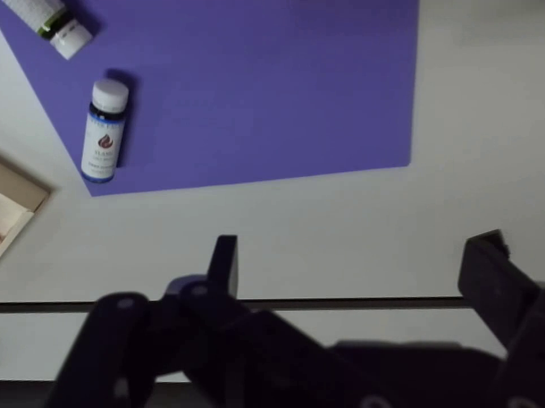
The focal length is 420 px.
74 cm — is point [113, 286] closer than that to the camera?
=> yep
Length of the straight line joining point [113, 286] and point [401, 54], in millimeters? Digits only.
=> 346
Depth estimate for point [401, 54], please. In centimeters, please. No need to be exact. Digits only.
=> 27
